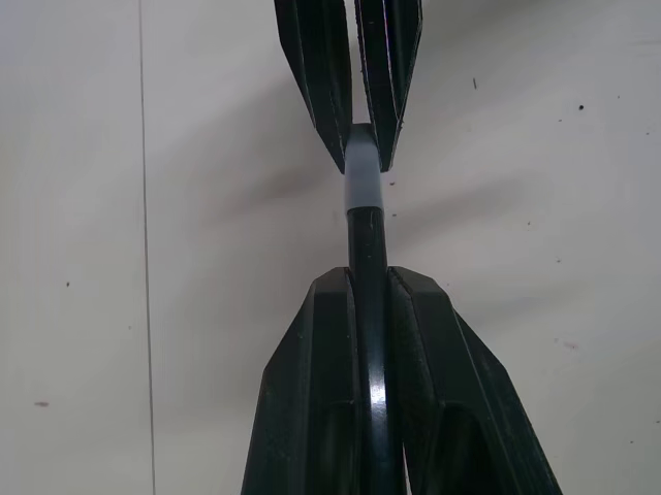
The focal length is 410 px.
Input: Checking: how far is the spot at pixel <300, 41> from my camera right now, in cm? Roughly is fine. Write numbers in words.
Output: ten centimetres
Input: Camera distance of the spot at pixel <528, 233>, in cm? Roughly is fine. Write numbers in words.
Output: sixteen centimetres
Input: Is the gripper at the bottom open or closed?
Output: Closed on a thin rod
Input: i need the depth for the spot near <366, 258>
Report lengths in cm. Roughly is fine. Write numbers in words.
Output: nine centimetres
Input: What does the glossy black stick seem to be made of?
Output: It seems to be made of smooth, shiny plastic.
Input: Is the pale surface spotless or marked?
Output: Marked with small dark specks
